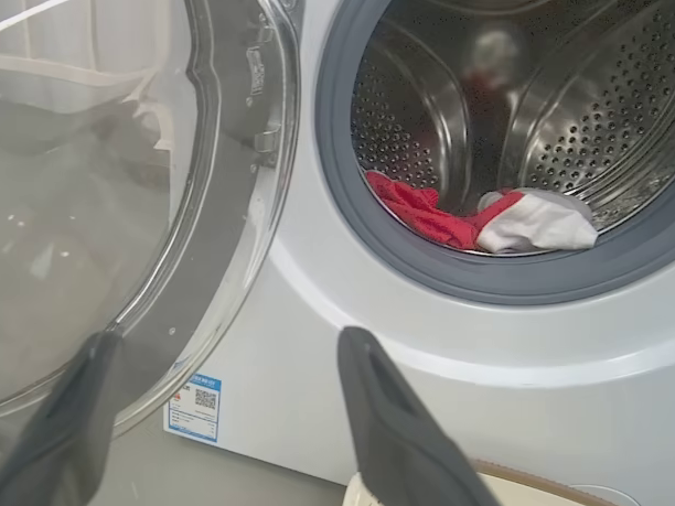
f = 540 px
Question: If you measured straight from the surface at [577, 352] to the surface at [668, 266] with a ruler, what would you get? [centimeters]
Answer: Approximately 10.6 centimeters

Question: I'm trying to figure out if the surface at [458, 108] or the surface at [322, 153] is closer to the camera. Which?
Answer: The surface at [322, 153]

Question: distance from camera to the surface at [668, 266]? [centimeters]
Answer: Approximately 51.0 centimeters

Question: Depth reading at the surface at [546, 413]? [centimeters]
Answer: Approximately 56.6 centimeters

Question: the depth at the surface at [553, 475]? [centimeters]
Answer: Approximately 59.9 centimeters

Question: Estimate how far from the lens the surface at [364, 205] is. [centimeters]
Answer: Approximately 52.7 centimeters

Question: Checking: how far is the surface at [577, 352] from my camera right now? [centimeters]
Answer: Approximately 55.1 centimeters

